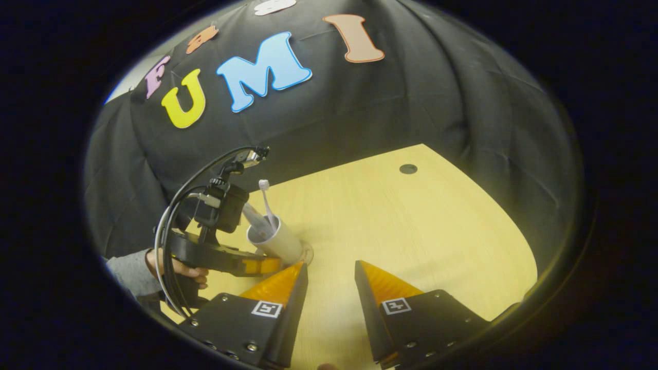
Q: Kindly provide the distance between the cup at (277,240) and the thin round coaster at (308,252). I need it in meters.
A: 0.090
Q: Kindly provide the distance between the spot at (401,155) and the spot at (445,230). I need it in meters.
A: 0.358
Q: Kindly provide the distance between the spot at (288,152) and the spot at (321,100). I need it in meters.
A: 0.263
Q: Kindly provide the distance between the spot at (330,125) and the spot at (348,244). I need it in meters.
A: 0.451
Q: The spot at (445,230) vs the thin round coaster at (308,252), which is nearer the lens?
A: spot at (445,230)
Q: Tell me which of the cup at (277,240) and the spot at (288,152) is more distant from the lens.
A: spot at (288,152)
